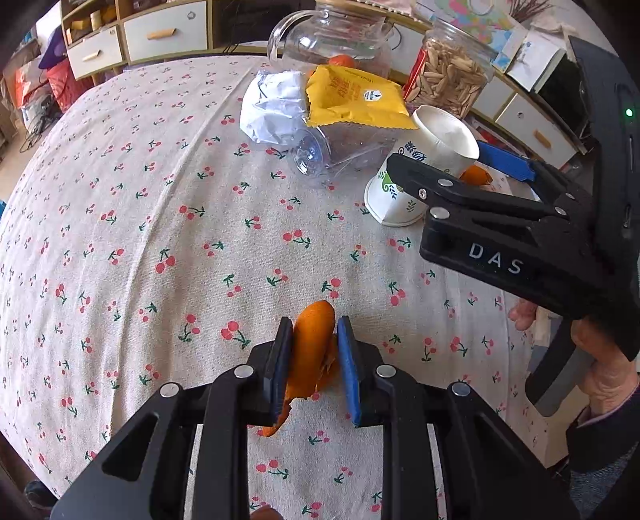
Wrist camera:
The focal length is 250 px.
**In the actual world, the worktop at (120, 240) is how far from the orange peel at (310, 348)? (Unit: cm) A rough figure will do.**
roughly 16 centimetres

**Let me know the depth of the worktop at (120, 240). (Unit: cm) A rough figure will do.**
roughly 14 centimetres

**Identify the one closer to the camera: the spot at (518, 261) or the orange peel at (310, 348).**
the spot at (518, 261)

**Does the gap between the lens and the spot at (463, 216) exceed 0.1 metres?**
no

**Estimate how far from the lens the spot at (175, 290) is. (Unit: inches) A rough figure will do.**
roughly 5 inches

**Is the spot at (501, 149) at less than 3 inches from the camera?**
no

